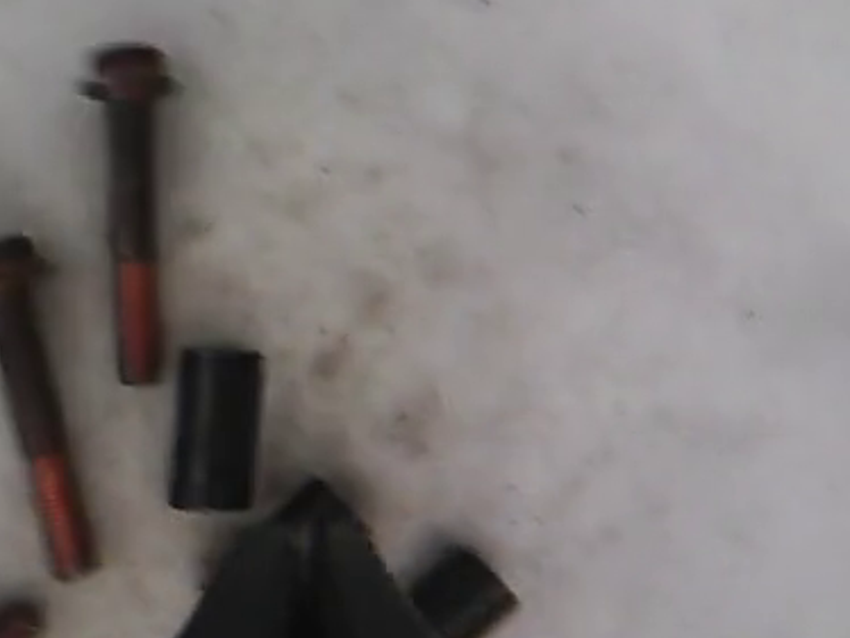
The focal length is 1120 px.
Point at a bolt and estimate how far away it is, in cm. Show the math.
Position in the image: (132, 80)
Endpoints: (128, 44), (128, 384)
Span in pixels = 384 − 44 = 340 px
Actual span ≈ 7.1 cm
Depth = focal length × actual span / span in pixels = 1120 × 7.1 / 340 = 23.4 cm
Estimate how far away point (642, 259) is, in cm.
25.3
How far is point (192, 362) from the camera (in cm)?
22.7
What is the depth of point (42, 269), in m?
0.234
